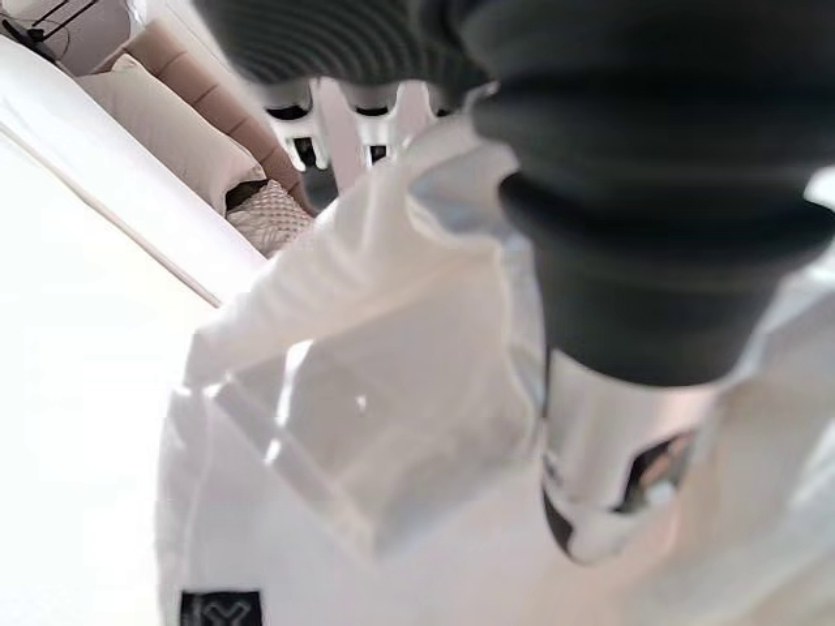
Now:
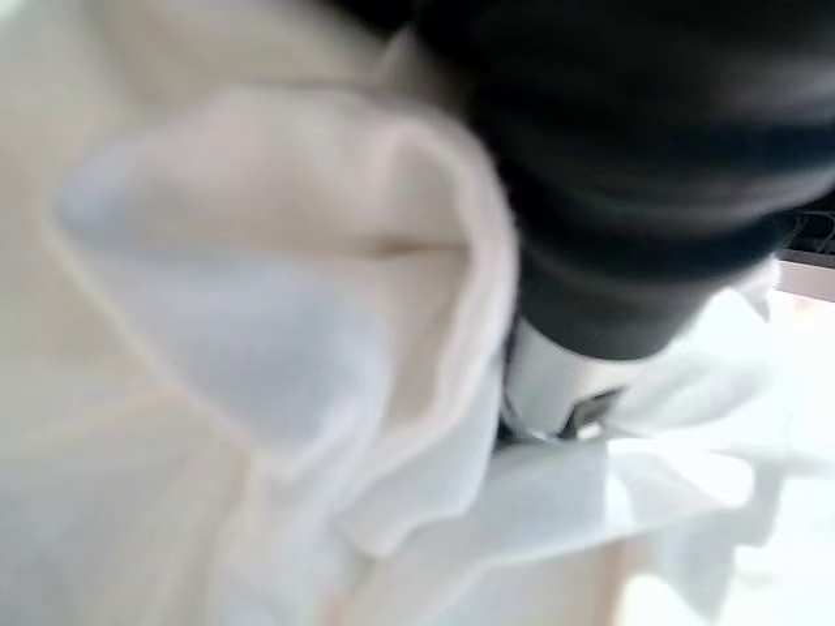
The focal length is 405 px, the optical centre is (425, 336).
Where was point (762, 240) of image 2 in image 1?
on the gripper
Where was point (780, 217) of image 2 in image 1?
on the gripper
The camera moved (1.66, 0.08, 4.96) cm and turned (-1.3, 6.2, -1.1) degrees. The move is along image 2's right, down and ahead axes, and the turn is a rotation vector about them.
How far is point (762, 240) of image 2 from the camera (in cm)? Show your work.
Match in image 1: it moves with the camera, so can't triangulate
Depth ≈ 6.3 cm
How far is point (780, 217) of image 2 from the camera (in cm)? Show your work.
Match in image 1: it moves with the camera, so can't triangulate
Depth ≈ 6.3 cm
